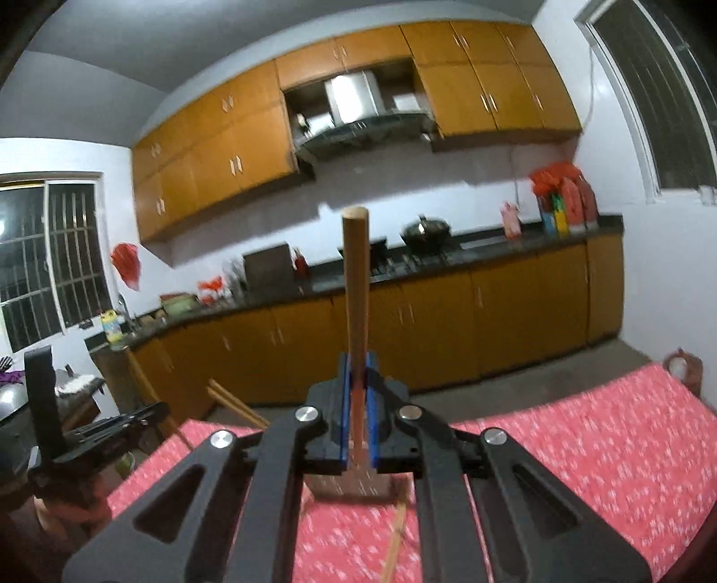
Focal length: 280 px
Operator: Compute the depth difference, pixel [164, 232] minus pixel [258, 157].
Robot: The front-to-back separation from pixel [258, 157] back to pixel [164, 232] is 0.3 m.
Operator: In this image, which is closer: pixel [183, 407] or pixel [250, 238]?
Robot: Pixel [183, 407] and pixel [250, 238] differ in depth, and the closer of them is pixel [183, 407].
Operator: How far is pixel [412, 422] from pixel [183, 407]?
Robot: distance from pixel [412, 422] to pixel [183, 407] is roughly 2.0 m
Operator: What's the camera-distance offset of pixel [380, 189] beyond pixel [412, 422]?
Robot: From the viewpoint, pixel [380, 189] is farther than pixel [412, 422] by approximately 1.8 m.
